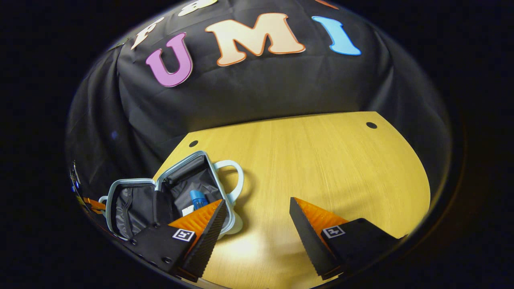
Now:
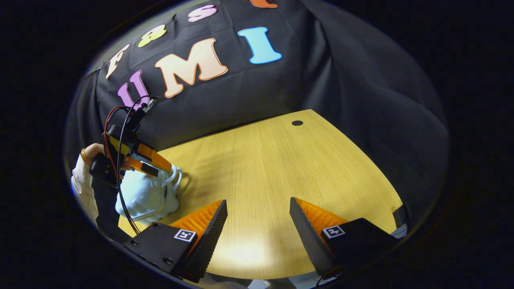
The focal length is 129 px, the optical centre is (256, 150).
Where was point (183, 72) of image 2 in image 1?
[248, 40]
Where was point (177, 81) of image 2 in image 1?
[238, 49]
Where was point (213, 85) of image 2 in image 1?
[284, 62]
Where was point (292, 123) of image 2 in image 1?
[366, 123]
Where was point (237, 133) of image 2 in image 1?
[306, 123]
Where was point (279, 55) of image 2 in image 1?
[358, 51]
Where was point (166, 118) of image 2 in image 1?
[212, 92]
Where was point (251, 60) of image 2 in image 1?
[331, 47]
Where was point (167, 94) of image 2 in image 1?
[221, 62]
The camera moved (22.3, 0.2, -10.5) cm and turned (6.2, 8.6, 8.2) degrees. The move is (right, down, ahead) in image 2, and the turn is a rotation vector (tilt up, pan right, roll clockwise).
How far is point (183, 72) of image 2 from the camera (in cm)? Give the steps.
Match in image 1: (248, 40)
Lens distortion: too large to triangulate
Estimated depth ≈ 47.6 cm
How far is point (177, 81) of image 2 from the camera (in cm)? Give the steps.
Match in image 1: (238, 49)
Lens distortion: too large to triangulate
Estimated depth ≈ 49.7 cm
